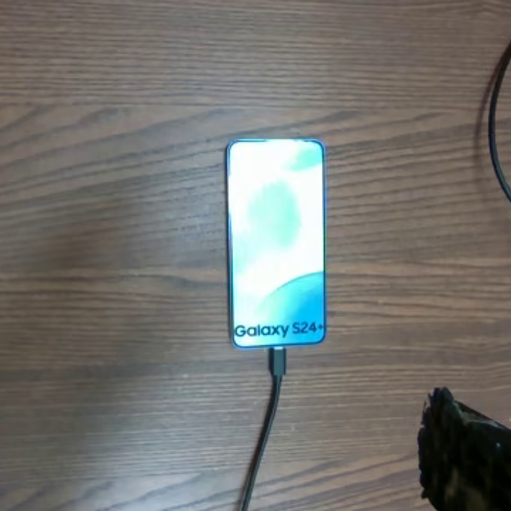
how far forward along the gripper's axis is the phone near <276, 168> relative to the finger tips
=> 26.9 centimeters
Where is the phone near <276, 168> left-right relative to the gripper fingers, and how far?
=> 4.9 centimeters to the right
